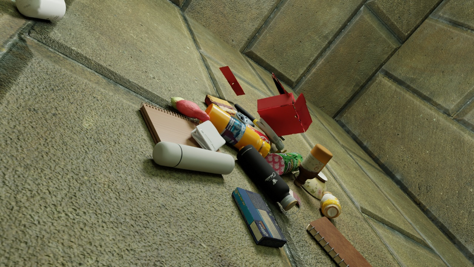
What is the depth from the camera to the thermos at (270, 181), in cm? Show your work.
Edge pixels: (240, 149), (292, 207)
Real size across the line of sight: about 21.9 cm
Size in the image = sqrt((292 - 240)^2 + (207 - 149)^2) = 78 px
Focal length: about 340 px
Distance from the camera = focal length * real size / size in the image = 340 * 21.9 / 78 = 95.5 cm
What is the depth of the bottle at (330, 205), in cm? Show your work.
Edge pixels: (329, 192), (329, 218)
Real size across the line of sight: about 8.8 cm
Size in the image = 218 - 192 = 26 px
Distance from the camera = focal length * real size / size in the image = 340 * 8.8 / 26 = 115.1 cm
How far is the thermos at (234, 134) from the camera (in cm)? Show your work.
Edge pixels: (205, 111), (269, 152)
Real size across the line of sight: about 23.6 cm
Size in the image = sqrt((269 - 205)^2 + (152 - 111)^2) = 76 px
Distance from the camera = focal length * real size / size in the image = 340 * 23.6 / 76 = 105.6 cm
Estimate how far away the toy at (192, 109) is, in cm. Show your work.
Edge pixels: (170, 100), (209, 117)
Real size across the line of sight: about 12.2 cm
Size in the image = sqrt((209 - 170)^2 + (117 - 100)^2) = 43 px
Distance from the camera = focal length * real size / size in the image = 340 * 12.2 / 43 = 96.5 cm
